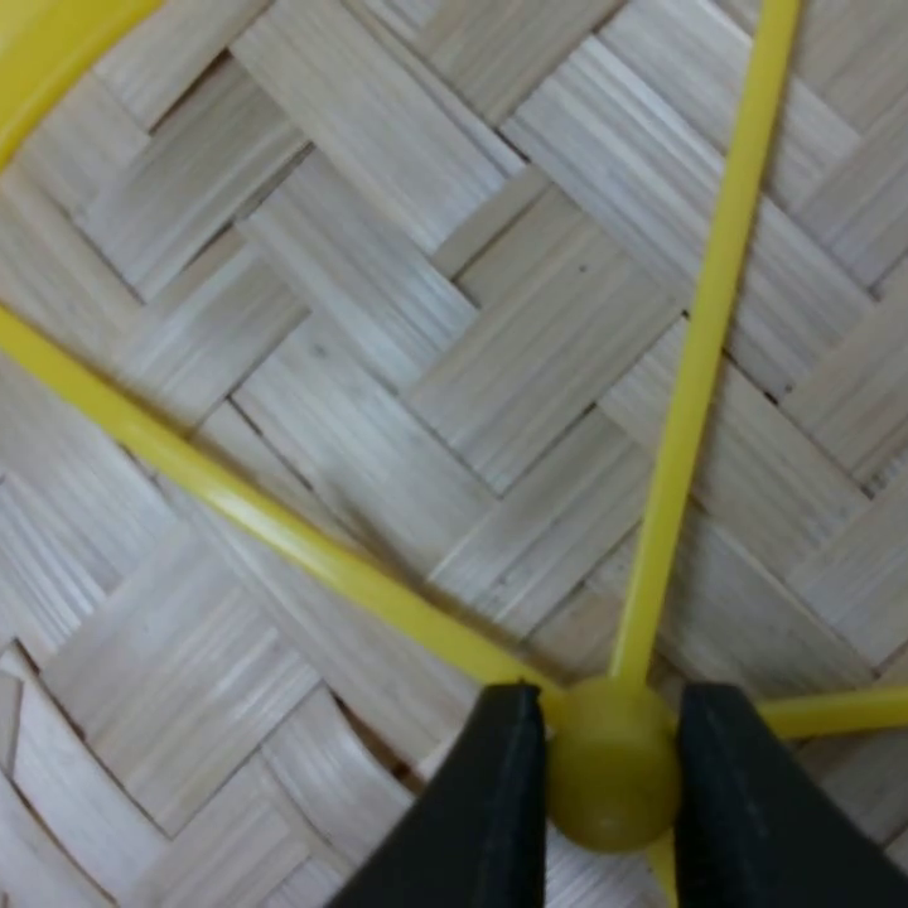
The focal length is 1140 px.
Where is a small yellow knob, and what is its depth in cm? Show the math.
Position in the image: (609, 758)
Edges: (614, 681), (614, 851)
Size in pixels = 851 - 681 = 170 px
Physical size: about 1.8 cm
Depth = focal length * physical size / size in pixels = 1140 * 1.8 / 170 = 12.1 cm
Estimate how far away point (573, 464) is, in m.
0.135
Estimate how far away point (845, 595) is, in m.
0.128
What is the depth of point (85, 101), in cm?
13.5
